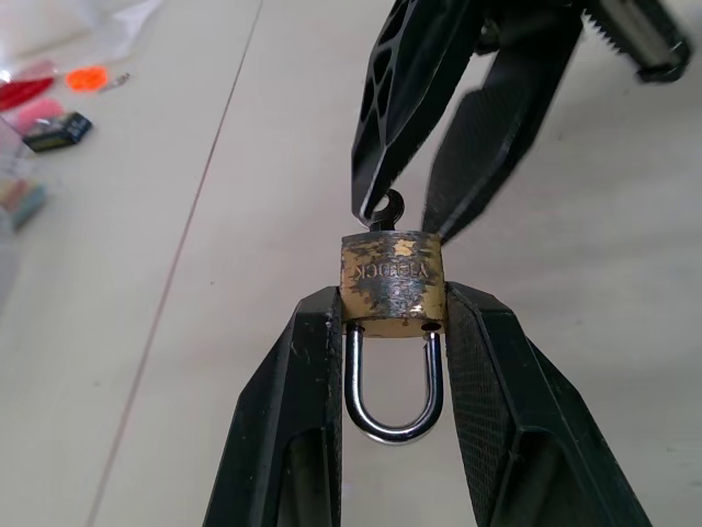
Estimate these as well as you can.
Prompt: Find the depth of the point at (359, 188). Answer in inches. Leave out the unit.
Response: 4.3

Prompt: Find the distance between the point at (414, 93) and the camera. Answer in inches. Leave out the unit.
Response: 3.9

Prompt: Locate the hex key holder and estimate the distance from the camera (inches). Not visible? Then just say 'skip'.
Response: skip

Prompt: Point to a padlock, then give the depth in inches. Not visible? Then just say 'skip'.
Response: (392, 278), 3.7 in

